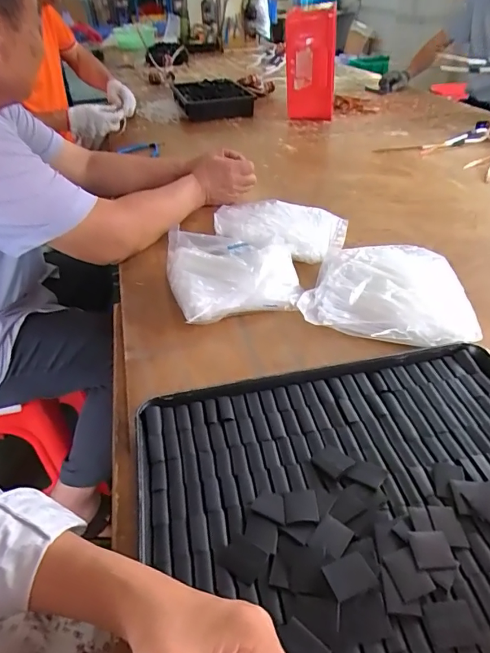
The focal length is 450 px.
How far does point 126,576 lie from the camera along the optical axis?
285mm

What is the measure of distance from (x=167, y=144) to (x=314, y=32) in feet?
1.62

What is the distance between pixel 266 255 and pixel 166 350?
0.19 metres

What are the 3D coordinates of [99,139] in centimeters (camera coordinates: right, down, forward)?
(-41.7, -53.6, 128.2)

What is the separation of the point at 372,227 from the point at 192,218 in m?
0.34

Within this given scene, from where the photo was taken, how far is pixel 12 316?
2.828ft

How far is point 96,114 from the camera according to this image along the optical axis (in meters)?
1.17

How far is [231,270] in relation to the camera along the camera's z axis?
0.63m

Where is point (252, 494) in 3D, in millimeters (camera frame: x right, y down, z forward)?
(7, 144, 384)

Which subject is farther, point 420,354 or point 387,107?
point 387,107

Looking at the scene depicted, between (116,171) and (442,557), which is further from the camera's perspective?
(116,171)

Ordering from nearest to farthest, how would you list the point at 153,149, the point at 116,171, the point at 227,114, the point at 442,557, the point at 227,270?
the point at 442,557 < the point at 227,270 < the point at 116,171 < the point at 153,149 < the point at 227,114

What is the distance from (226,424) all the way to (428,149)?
102.2 cm

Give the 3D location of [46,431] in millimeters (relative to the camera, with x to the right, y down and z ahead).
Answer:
(-441, 233, 992)

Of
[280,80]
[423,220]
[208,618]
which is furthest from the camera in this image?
[280,80]

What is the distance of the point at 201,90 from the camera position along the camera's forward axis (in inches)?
57.95

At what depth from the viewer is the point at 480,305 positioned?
0.61m

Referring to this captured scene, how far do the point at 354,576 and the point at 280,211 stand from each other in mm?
608

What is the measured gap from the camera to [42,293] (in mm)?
977

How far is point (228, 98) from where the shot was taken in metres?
1.38

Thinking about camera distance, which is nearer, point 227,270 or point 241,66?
point 227,270

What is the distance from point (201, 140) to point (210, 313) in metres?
0.89

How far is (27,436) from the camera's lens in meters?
0.97
